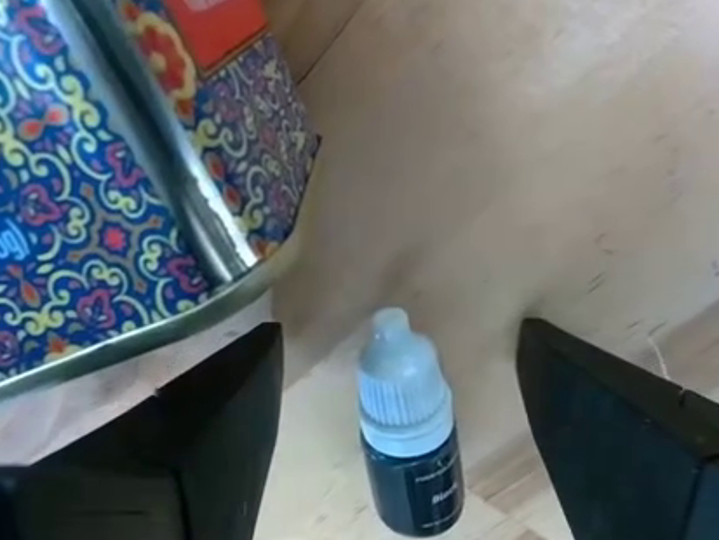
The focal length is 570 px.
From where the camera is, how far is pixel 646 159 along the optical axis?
0.287 feet

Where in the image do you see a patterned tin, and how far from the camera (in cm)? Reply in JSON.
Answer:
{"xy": [16, 173], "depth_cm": 4.8}

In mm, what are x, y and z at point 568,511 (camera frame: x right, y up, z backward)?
(33, -38, -90)

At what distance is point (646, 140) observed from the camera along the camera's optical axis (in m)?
0.09

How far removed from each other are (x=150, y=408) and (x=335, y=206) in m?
0.04

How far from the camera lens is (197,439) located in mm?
63

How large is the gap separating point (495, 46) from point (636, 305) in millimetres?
54

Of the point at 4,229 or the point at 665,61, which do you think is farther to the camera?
the point at 665,61

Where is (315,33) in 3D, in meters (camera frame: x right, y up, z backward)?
(-0.006, 0.034, -0.081)

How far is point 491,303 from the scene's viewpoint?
4.08 inches

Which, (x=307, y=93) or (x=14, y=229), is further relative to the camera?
(x=307, y=93)

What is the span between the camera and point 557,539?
0.14 meters

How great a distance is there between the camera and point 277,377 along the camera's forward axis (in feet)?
0.32

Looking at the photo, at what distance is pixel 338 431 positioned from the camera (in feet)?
0.41

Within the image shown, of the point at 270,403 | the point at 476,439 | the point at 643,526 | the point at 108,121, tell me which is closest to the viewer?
the point at 108,121

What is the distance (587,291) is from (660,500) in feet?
0.14

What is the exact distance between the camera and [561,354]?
0.298 ft

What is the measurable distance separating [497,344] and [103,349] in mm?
74
